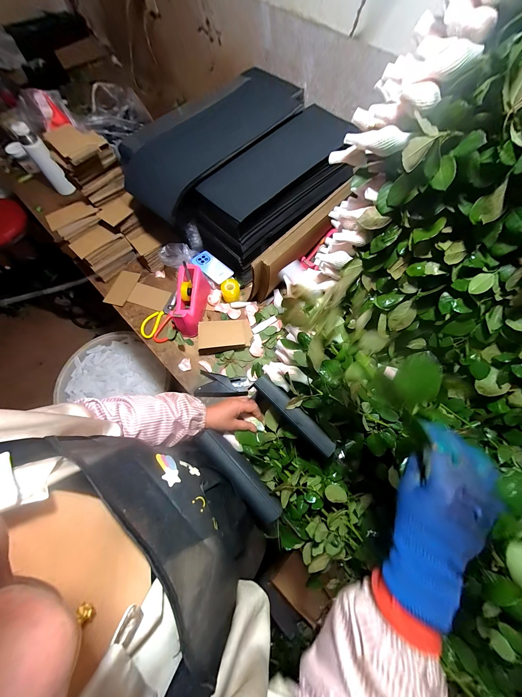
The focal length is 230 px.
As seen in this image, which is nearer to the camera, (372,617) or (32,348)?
(372,617)

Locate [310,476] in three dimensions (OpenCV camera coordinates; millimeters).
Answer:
(113, 288, 511)

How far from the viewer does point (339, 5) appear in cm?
62.9

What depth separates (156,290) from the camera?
0.786 metres

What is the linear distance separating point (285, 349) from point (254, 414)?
175 millimetres

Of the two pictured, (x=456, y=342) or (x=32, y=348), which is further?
(x=32, y=348)

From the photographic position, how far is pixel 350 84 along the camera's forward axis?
2.276 feet

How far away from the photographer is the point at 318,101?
762 millimetres

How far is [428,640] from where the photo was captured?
218 mm

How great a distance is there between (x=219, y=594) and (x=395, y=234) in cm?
58.9

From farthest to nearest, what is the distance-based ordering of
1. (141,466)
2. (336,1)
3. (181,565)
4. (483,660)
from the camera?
(336,1)
(483,660)
(141,466)
(181,565)

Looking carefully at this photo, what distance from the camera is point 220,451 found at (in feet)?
1.556

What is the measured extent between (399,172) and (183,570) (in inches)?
24.17

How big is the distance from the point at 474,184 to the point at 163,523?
24.57 inches

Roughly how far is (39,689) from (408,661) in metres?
0.335

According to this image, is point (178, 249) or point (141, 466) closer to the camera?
point (141, 466)

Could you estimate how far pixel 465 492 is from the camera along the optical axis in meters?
0.230

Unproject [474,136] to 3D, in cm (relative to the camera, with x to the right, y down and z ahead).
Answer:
(29.5, -29.3, 31.3)

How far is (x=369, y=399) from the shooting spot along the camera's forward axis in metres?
0.501

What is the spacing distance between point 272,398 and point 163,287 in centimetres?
57.7

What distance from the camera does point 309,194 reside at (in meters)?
0.705

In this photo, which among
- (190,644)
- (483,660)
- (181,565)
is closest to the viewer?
(190,644)

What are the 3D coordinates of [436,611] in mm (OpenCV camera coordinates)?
(167, 251, 216)
